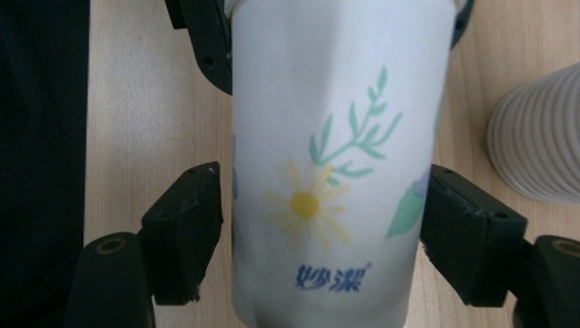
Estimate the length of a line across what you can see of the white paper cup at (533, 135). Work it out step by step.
Physical span ≈ 6.5 cm
Edge pixels: (533, 82), (533, 198)
Apparent span = 198 - 82 = 116 px
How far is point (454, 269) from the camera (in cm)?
7.6
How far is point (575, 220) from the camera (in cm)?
17.6
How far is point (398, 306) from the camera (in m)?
0.073
